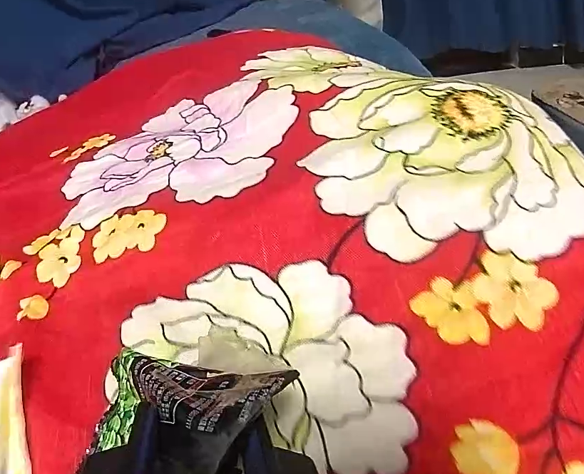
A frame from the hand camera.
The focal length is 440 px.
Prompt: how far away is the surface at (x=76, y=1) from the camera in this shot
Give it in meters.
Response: 1.180 metres from the camera.

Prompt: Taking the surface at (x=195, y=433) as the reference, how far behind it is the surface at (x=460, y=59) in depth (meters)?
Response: Close to 1.569 metres.

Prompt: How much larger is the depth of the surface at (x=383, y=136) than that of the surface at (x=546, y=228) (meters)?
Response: 0.067 metres behind.

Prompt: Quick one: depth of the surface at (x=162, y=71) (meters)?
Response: 0.417 metres or so.

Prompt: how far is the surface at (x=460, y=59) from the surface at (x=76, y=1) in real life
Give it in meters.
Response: The distance is about 1.477 metres.

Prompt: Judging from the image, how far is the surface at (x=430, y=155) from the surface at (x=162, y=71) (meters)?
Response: They're about 0.327 metres apart.

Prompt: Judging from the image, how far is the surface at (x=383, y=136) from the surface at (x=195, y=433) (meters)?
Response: Roughly 0.162 metres.

